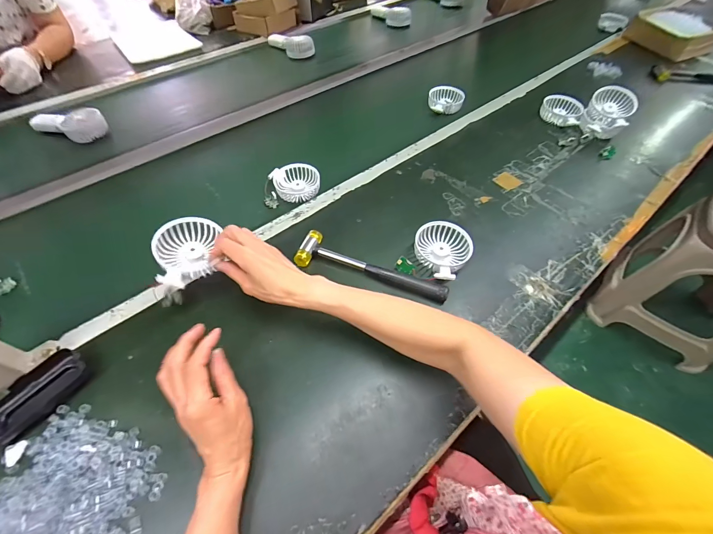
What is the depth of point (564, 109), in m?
0.76
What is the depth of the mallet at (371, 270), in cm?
50.3
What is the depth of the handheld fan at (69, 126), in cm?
76.9
